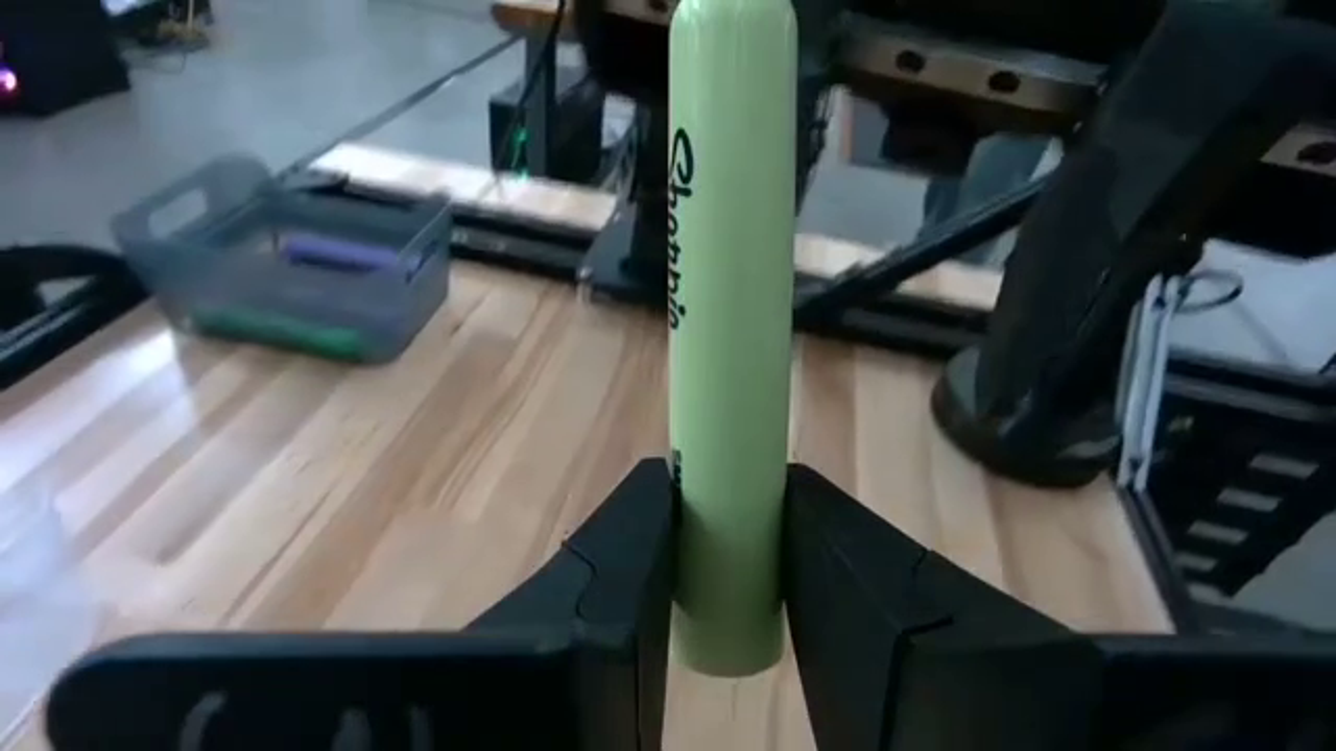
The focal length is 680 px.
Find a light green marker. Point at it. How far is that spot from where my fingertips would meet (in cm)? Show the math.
Where the fingertips would meet: at (735, 500), depth: about 11.0 cm
Light green marker: at (735, 34), depth: about 8.1 cm
Ahead = object depth - fingertip depth = 8.1 - 11.0 = -2.9 cm
Right of the fingertips: about -0.2 cm
Down from the fingertips: about -6.1 cm
Total distance = sqrt(ahead^2 + right^2 + down^2) = sqrt((-2.9)^2 + (-0.2)^2 + (-6.1)^2) = 6.8 cm
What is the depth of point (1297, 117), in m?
0.11
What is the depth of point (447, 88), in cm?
334.7
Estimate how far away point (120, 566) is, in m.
0.34
